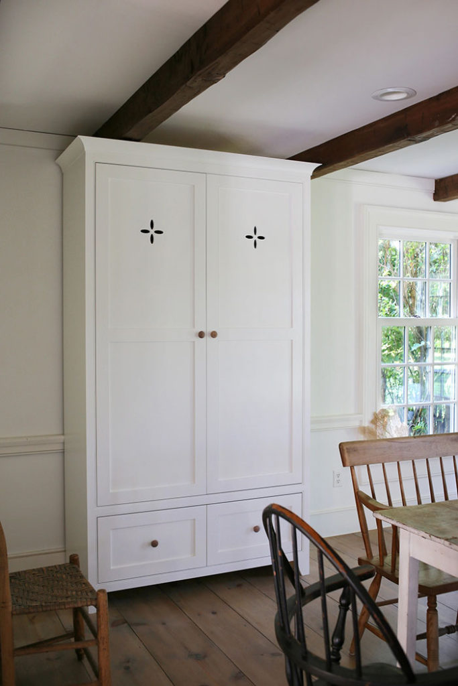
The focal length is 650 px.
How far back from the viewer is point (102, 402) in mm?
3031

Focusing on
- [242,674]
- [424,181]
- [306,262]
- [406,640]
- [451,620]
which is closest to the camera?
[406,640]

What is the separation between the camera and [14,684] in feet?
6.84

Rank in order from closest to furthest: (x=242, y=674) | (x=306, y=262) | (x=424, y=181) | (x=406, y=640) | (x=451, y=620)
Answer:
(x=406, y=640)
(x=242, y=674)
(x=451, y=620)
(x=306, y=262)
(x=424, y=181)

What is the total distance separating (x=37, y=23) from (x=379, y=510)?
2014mm

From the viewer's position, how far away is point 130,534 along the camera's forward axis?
3.09 meters

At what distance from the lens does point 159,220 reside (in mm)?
3133

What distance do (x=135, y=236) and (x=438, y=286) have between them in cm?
252

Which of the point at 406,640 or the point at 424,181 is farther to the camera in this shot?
the point at 424,181

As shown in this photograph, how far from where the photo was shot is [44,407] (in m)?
3.40

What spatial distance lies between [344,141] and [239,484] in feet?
6.19

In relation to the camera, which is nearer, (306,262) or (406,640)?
(406,640)

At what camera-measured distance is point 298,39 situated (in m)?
2.27

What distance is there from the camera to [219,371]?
3.28 meters

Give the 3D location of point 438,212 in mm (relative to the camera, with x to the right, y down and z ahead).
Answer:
(1471, -922, 4551)

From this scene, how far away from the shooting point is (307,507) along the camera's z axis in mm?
3498

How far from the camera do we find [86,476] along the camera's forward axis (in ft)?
9.88

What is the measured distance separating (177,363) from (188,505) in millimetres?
707

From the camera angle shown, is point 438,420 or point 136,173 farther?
point 438,420

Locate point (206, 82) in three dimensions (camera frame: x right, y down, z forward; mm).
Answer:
(-81, -929, 2309)

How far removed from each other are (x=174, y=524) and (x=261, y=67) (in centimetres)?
211

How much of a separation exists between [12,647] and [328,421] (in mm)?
2452

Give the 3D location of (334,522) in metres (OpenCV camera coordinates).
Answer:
(0.67, 1.15, 4.14)
